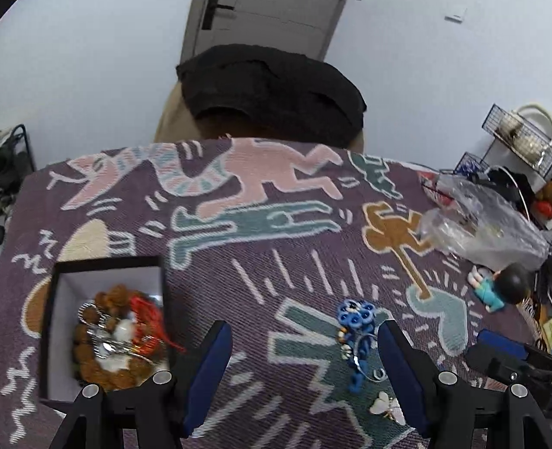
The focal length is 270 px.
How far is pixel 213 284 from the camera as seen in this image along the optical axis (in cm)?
25.5

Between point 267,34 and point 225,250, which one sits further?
point 267,34

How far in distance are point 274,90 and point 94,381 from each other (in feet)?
2.05

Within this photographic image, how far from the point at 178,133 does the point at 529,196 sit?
935 mm

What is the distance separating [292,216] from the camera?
35.6cm

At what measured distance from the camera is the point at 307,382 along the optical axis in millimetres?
198

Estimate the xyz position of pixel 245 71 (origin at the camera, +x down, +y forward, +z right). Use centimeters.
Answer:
(-34.7, 53.1, -7.6)

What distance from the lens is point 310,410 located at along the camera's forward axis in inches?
7.05

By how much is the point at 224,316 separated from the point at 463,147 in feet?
3.26

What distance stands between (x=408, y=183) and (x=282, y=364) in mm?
464

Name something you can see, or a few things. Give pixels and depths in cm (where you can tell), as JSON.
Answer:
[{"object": "patterned cloth", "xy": [258, 256], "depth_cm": 29.2}, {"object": "black box", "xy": [52, 321]}, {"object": "brown bead bracelet", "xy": [107, 300]}]

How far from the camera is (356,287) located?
28.9cm

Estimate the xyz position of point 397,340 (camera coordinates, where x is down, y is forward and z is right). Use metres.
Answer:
(0.044, 0.088, 0.047)

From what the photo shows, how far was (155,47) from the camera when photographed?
3.653 ft

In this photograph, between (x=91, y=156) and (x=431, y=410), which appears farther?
(x=91, y=156)

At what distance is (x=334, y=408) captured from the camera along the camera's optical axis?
0.18 meters

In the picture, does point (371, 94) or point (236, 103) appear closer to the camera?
point (236, 103)

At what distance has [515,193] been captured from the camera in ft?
1.24
